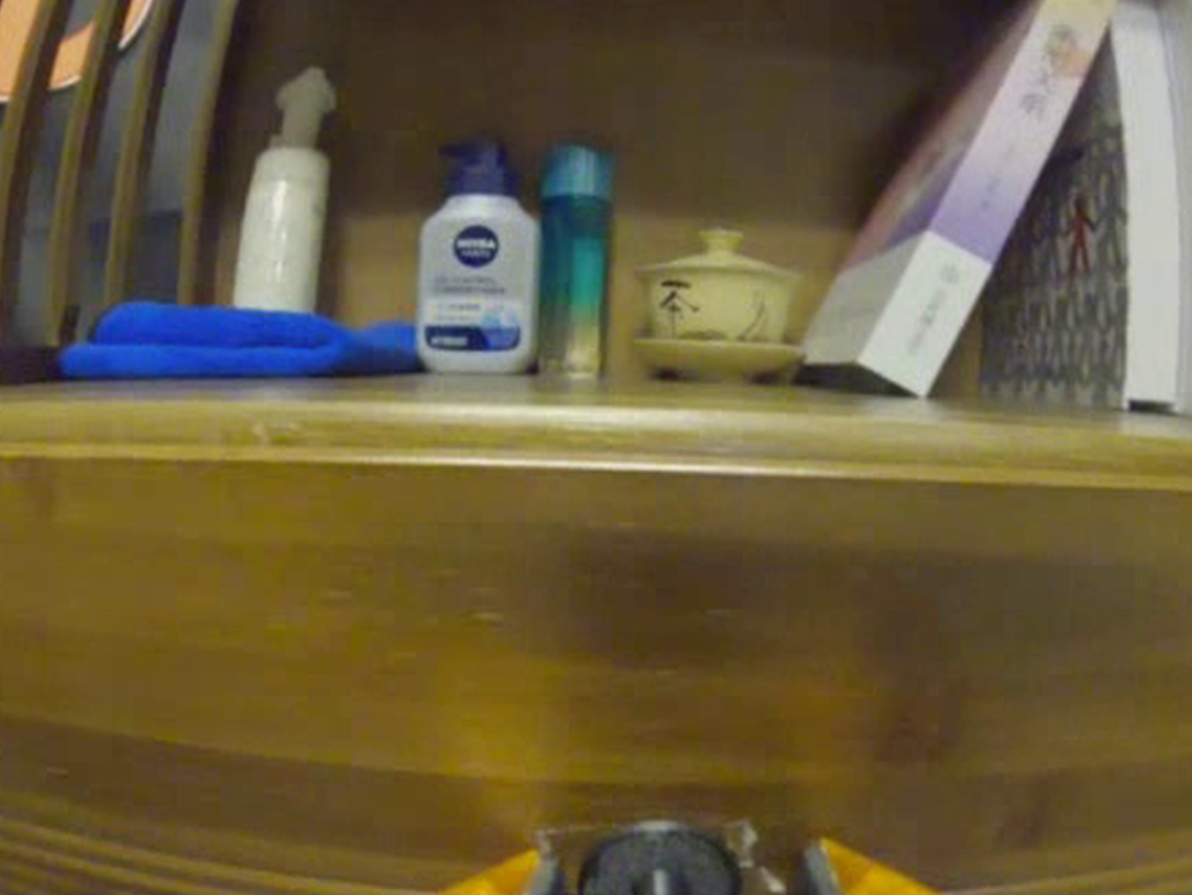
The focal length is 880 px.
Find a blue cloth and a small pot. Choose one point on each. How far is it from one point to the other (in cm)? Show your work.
Blue cloth: pixel (167, 341), depth ≈ 31.4 cm
Small pot: pixel (711, 292), depth ≈ 39.4 cm
Difference in the image plane ≈ 23.1 cm
Depth difference = 39.4 − 31.4 = 8.0 cm
Total distance = √(difference in the image plane² + depth difference²) = √(23.1² + 8.0²) = 24.4 cm
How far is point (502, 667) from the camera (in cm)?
13.1
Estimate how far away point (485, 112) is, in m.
0.45
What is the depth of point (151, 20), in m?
0.32
